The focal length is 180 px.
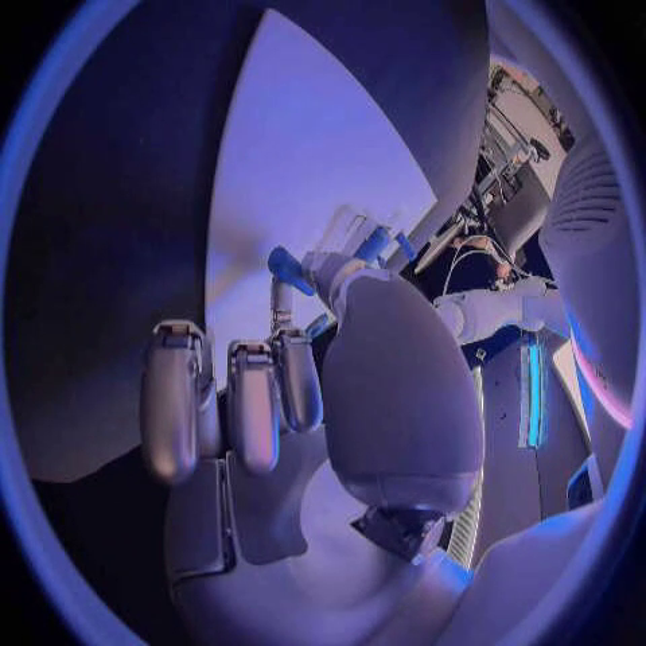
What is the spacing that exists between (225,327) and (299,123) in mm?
155

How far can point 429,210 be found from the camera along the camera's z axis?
1.042 feet

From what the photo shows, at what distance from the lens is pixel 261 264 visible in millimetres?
139

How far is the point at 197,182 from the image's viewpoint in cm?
6.5

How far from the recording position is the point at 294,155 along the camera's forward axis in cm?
8.4

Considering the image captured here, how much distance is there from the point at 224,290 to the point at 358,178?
5.12 inches

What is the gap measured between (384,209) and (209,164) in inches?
7.52

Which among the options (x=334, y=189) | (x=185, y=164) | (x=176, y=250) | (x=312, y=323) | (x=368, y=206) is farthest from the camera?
(x=312, y=323)

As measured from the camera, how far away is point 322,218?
0.143 meters

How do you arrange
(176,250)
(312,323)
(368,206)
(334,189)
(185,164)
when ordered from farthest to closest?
(312,323), (368,206), (334,189), (176,250), (185,164)

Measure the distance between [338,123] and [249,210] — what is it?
68 mm

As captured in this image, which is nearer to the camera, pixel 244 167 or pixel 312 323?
pixel 244 167

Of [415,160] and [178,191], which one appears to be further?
[415,160]

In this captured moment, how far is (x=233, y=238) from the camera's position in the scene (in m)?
0.102

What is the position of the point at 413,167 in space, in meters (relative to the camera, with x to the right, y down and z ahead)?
(0.106, -0.139, 0.158)

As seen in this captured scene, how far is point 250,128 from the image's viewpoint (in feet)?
0.197

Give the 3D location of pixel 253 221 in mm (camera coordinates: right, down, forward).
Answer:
(-41, -51, 102)

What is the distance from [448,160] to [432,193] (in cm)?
6.0

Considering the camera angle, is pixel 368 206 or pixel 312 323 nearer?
pixel 368 206

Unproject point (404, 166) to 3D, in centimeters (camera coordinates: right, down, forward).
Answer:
(8.8, -12.9, 14.8)

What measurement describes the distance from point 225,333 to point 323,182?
14.8cm

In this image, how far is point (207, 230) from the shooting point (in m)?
0.087

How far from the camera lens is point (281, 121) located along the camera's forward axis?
0.215ft
